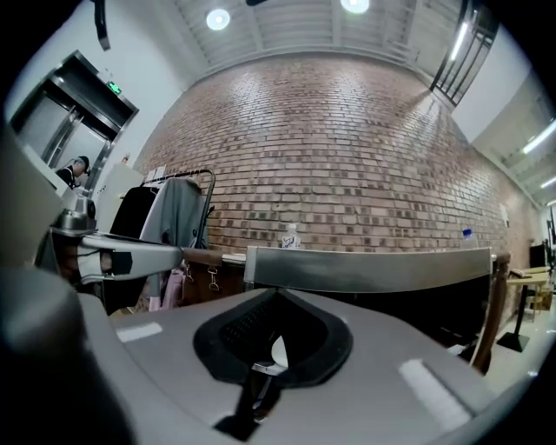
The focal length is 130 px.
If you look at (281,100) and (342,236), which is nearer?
(342,236)

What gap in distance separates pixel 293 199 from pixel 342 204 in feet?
0.978

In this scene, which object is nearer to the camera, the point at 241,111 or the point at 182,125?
the point at 241,111

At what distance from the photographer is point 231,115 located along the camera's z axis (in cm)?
117.7

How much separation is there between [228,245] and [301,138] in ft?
3.096

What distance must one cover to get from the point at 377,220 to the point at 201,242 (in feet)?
3.218

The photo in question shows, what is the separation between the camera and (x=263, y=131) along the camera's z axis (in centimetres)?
99.7

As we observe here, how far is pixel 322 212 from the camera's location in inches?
29.04

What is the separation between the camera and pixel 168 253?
0.107 meters

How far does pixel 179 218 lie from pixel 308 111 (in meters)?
1.326

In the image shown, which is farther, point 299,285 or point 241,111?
point 241,111

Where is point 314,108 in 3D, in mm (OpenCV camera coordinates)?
(329, -1075, 988)

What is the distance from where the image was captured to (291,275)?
0.243 m

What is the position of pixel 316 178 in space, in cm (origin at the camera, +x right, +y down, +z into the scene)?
(23.9, -27.8, 79.8)

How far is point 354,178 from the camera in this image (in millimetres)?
751

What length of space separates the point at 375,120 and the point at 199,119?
2.030 metres

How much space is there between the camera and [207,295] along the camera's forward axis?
315 millimetres

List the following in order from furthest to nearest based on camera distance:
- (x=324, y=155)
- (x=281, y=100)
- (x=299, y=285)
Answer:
1. (x=281, y=100)
2. (x=324, y=155)
3. (x=299, y=285)

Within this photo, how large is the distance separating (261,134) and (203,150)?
59.8 cm

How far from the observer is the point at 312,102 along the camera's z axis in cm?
102.2

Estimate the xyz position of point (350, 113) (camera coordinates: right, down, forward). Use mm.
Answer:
(650, -991, 905)

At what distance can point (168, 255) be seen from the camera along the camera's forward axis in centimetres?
10.7

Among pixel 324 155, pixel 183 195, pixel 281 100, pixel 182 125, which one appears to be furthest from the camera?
pixel 182 125
